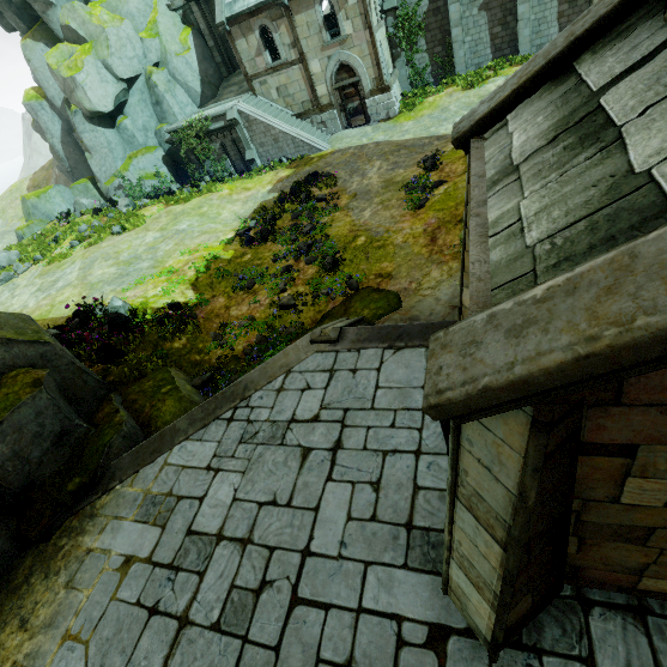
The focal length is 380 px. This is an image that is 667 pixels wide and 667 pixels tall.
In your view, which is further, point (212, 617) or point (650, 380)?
point (212, 617)

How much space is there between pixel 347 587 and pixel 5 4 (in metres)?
38.8

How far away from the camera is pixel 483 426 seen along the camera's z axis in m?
2.62

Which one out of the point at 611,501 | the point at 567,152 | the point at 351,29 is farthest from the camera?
the point at 351,29

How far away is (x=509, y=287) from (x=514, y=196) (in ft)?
3.91

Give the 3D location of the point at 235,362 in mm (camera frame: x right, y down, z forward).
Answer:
(-2899, 847, 11534)

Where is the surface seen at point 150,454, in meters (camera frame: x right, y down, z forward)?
(-3.85, 2.55, 8.30)

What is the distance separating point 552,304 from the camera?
1918 millimetres

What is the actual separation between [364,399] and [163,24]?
30898mm

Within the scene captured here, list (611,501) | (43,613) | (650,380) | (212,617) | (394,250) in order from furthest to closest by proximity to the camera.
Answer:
(394,250)
(43,613)
(212,617)
(611,501)
(650,380)

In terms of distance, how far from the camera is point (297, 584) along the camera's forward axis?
5510 millimetres

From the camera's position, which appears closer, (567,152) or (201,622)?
(567,152)

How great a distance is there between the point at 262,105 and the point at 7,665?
88.3ft

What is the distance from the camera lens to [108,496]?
7.91 metres

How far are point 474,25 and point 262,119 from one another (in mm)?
14131

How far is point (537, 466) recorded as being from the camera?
2250 millimetres

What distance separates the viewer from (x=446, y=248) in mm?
11592

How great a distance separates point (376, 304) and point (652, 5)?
7922 mm

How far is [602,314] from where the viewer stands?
1.66m

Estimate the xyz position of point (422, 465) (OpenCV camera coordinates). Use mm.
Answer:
(1423, 2094, 6101)

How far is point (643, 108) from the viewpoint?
8.67 feet

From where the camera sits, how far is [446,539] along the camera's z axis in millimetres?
3997
